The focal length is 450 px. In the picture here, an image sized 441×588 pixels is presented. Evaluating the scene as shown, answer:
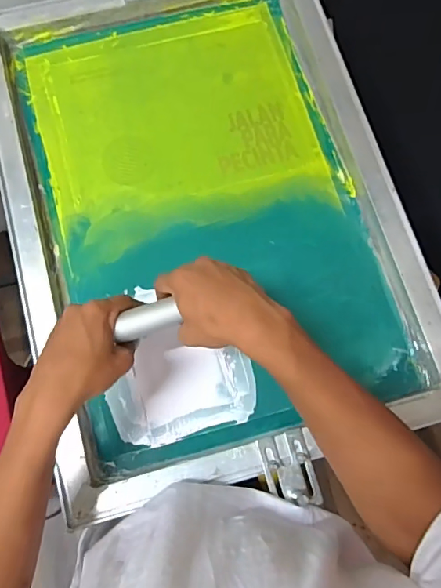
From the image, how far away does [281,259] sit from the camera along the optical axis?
575 mm

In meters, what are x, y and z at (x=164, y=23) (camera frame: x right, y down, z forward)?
(-0.082, -0.385, 0.677)

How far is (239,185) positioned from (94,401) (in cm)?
32.5

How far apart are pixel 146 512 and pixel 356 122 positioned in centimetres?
52.9

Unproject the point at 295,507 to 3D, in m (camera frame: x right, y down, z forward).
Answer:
(0.074, 0.213, 0.442)

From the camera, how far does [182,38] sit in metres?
0.665

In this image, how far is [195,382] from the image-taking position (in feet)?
1.704

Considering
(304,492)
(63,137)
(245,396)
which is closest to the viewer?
(304,492)

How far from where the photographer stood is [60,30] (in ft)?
2.162

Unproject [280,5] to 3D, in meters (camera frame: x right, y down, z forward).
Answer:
(0.084, -0.412, 0.690)

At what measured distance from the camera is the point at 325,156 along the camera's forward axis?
2.031ft

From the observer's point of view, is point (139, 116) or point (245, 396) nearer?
point (245, 396)

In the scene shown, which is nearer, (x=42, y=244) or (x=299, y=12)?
(x=42, y=244)

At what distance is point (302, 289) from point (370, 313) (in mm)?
86

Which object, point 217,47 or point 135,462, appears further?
point 217,47

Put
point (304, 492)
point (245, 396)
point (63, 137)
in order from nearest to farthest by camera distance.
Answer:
point (304, 492)
point (245, 396)
point (63, 137)

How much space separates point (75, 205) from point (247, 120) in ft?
0.840

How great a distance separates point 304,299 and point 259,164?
18.9 centimetres

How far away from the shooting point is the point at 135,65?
647 mm

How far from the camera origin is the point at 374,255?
57.6 cm

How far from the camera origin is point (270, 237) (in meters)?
0.582

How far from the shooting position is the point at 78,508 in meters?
0.449

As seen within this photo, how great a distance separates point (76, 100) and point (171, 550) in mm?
564
